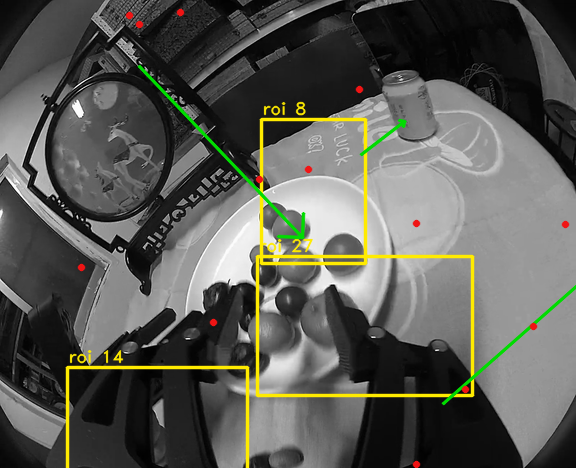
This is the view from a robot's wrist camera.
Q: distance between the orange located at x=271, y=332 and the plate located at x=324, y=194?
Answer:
Roughly 6.6 inches
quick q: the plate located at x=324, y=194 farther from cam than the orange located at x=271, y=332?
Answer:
Yes
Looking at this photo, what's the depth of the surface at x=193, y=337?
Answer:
Roughly 2.8 inches
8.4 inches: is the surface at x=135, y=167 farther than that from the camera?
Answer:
Yes
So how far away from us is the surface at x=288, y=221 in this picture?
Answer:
Roughly 9.6 inches
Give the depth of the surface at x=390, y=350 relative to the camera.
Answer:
Roughly 2.6 inches
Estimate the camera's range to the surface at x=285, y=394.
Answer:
Roughly 6.5 inches
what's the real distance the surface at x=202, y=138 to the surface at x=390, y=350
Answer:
Roughly 16.3 inches
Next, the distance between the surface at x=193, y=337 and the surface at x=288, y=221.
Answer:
Roughly 7.2 inches
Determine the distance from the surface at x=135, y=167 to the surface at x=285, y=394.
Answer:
Roughly 17.1 inches
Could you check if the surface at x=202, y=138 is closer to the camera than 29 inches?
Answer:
Yes
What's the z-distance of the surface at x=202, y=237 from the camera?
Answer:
Roughly 16.8 inches
